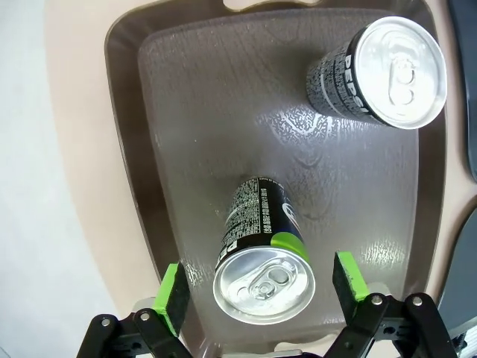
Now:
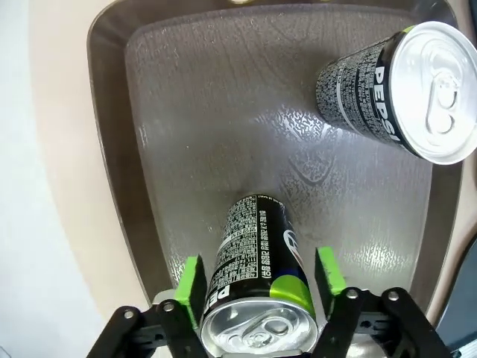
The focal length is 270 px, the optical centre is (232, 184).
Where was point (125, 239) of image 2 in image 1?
[140, 225]
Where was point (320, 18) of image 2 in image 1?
[308, 21]
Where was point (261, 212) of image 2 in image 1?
[262, 190]
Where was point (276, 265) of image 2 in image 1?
[276, 226]
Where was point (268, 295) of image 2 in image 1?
[270, 244]
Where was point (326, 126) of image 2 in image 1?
[317, 115]
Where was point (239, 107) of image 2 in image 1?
[240, 101]
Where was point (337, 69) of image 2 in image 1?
[321, 63]
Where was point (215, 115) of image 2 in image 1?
[219, 109]
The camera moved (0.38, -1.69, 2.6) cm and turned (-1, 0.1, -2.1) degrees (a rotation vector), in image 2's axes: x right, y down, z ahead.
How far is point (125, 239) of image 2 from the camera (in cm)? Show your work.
In image 1: (140, 225)
Lens distortion: too large to triangulate
Depth ≈ 21.9 cm
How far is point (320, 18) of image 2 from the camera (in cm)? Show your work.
In image 1: (308, 21)
Lens distortion: too large to triangulate
Depth ≈ 17.2 cm
